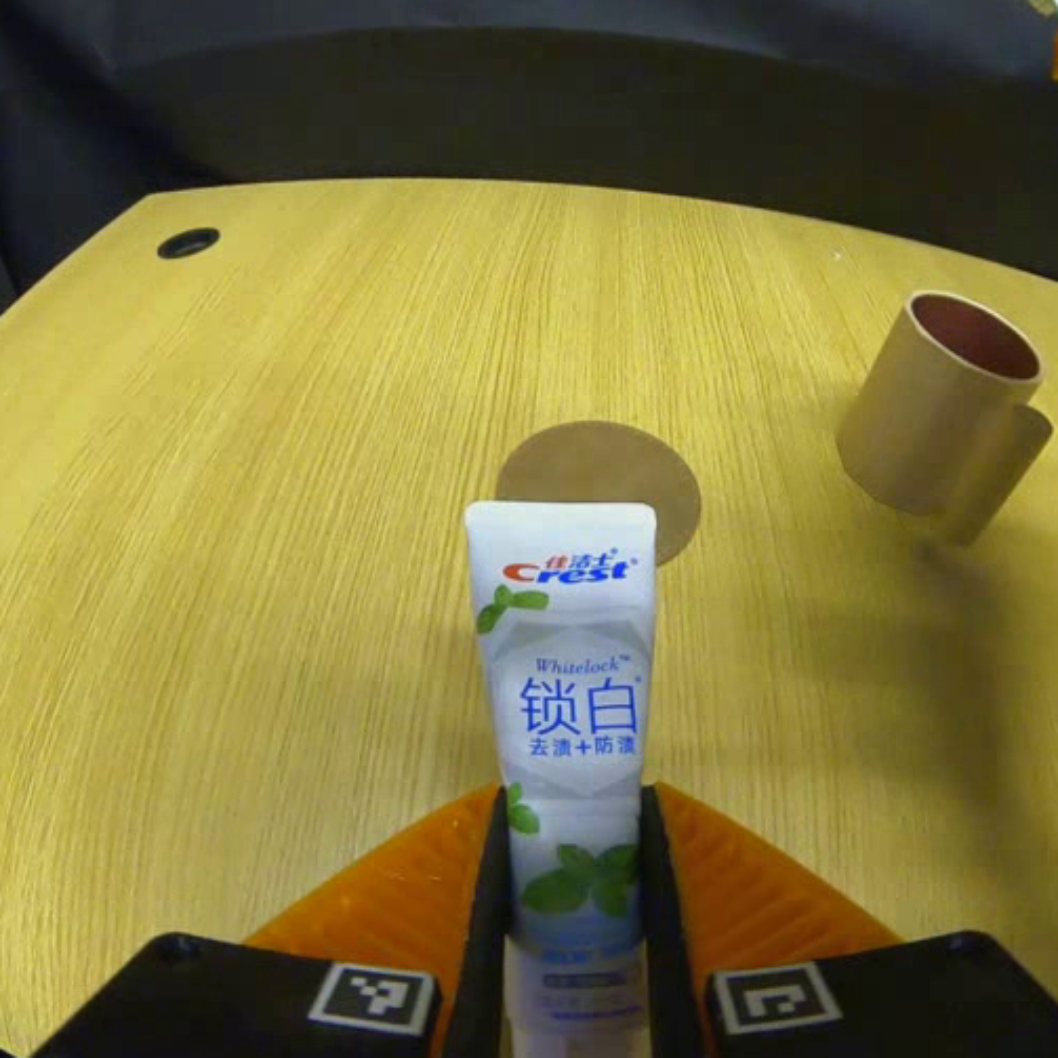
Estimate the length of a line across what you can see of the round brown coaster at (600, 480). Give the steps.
True size ≈ 9.0 cm
Edge pixels: (519, 444), (700, 516)
Size in pixels = √((700 − 519)² + (516 − 444)²) = 195 px
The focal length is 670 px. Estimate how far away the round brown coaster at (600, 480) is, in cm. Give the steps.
Distance from the camera = focal length × true size ÷ size in pixels = 670 × 9.0 ÷ 195 = 30.9 cm
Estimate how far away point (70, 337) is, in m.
0.331
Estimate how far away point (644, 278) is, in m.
0.418
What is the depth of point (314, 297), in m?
0.372
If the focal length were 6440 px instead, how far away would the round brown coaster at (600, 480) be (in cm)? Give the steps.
Distance from the camera = focal length × true size ÷ size in pixels = 6440 × 9.0 ÷ 195 = 297.2 cm
